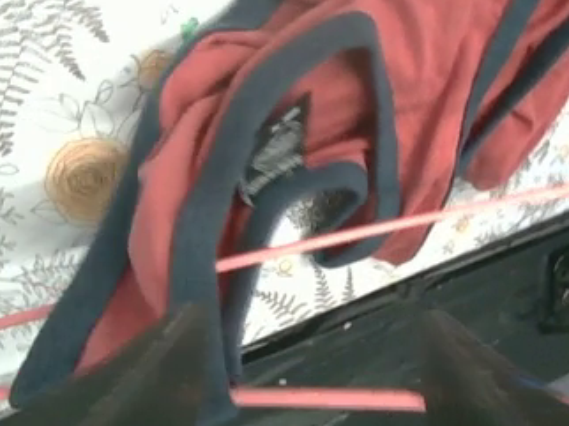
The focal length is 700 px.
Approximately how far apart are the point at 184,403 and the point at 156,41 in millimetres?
233

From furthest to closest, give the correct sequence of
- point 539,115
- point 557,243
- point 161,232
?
1. point 557,243
2. point 539,115
3. point 161,232

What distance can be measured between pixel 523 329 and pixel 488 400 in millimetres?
440

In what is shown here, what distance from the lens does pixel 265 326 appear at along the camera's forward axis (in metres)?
0.39

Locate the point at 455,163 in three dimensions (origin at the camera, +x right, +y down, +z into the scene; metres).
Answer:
(0.089, -0.025, 0.357)

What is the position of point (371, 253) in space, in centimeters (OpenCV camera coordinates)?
(4.9, 2.3, 38.1)

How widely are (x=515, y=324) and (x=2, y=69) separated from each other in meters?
0.38

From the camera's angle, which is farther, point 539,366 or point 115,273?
point 539,366

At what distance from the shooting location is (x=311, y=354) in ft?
1.35

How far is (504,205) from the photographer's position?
17.54 inches

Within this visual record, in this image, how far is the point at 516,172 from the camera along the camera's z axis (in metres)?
0.45

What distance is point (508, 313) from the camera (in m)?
0.49

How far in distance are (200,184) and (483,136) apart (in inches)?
7.41

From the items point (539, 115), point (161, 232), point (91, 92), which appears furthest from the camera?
point (539, 115)

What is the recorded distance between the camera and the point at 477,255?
1.494 feet

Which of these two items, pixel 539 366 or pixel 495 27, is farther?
pixel 539 366

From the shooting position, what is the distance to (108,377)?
0.331ft

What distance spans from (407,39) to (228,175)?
11.1 centimetres

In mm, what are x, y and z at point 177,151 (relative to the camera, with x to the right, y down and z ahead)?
(-39, -22, 256)

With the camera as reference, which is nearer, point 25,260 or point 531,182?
point 25,260

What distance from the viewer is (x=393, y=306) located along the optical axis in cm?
43.4

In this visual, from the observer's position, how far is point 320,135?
12.52 inches
